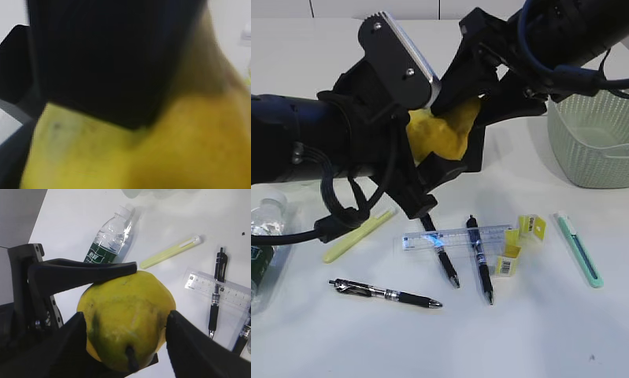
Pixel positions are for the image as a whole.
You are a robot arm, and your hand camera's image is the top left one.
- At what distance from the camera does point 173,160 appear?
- That's 2.9 in.
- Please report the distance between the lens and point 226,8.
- Somewhere near 15.8 in.
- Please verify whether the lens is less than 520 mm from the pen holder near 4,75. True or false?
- true
